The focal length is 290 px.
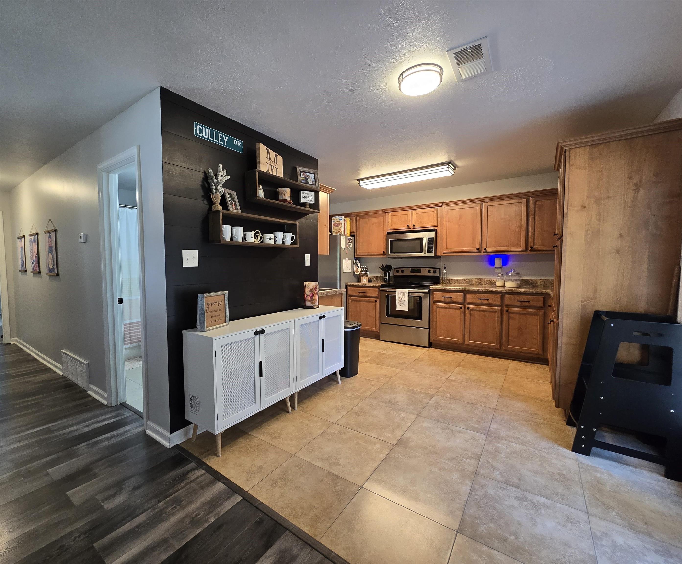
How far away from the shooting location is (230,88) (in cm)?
206

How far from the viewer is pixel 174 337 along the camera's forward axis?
2109 millimetres

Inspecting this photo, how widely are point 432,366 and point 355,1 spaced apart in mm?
3594

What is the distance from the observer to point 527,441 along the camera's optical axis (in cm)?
219

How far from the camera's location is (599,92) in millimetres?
2135

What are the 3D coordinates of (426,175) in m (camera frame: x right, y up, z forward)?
(1.15, 1.42, 3.92)

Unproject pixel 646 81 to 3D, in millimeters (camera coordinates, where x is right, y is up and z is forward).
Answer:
(2078, 1363, 1996)

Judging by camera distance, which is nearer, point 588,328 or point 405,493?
point 405,493

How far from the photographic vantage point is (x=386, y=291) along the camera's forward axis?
192 inches

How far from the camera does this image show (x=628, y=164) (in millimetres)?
2199

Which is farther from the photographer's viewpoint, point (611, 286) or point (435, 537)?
point (611, 286)

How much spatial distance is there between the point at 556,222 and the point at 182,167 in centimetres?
406

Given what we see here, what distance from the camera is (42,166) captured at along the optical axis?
3.55 metres

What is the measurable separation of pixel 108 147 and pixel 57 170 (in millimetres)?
1419

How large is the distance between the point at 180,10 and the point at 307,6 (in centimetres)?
61

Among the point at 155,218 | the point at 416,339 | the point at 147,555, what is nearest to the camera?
the point at 147,555

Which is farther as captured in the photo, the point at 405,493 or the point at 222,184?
the point at 222,184

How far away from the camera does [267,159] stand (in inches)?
102

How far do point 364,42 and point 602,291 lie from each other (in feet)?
8.16

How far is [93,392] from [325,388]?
91.9 inches

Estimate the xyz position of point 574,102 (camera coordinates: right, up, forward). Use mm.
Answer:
(1813, 1387, 2271)

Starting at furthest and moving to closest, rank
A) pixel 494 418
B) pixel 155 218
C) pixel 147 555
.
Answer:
pixel 494 418 > pixel 155 218 > pixel 147 555

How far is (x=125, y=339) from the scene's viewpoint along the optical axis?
408 cm
